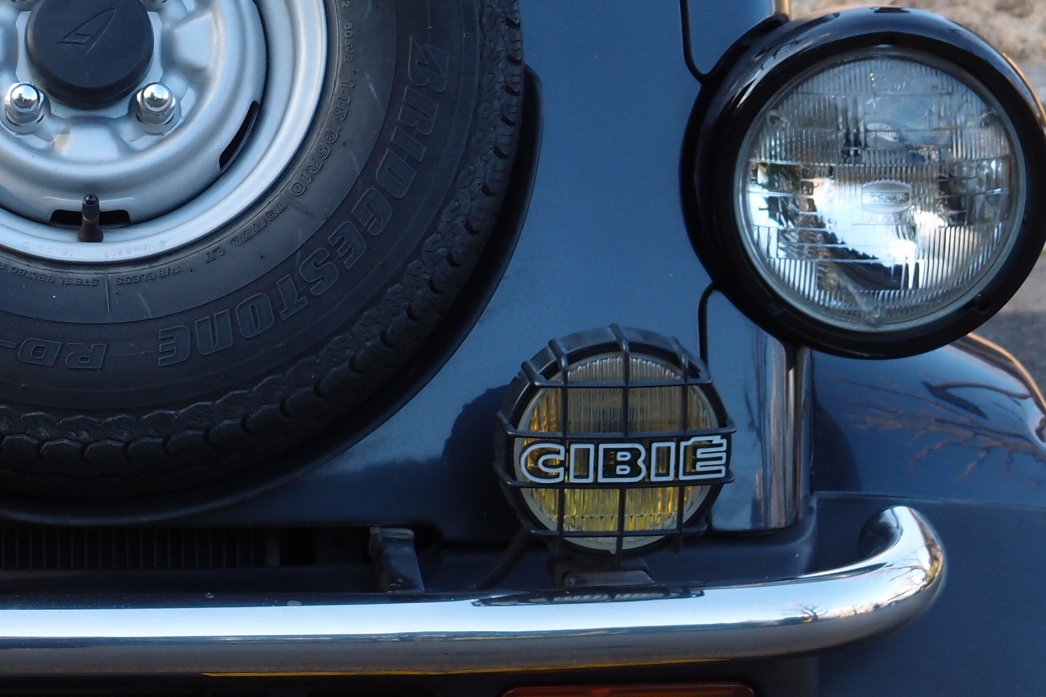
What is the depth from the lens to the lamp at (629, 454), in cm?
253.0
